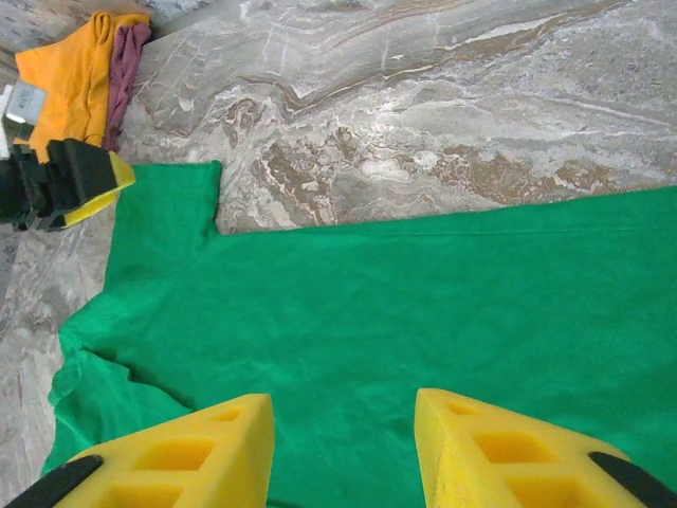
Estimate the real-world distance between point <437, 148> and point <625, 384>. Round it. Don't use digits. Seven inches
Need to know the nearer one: point <437, 148> or point <362, 32>. Point <437, 148>
Identify the one closer to the camera: point <145, 348> or point <81, 101>. Point <145, 348>
Please report the distance between the lens and point <172, 33>. Round it. Don't use digits. Nineteen inches
How far back from the lens is point <625, 384>? Round it. Don't use digits. Seven inches
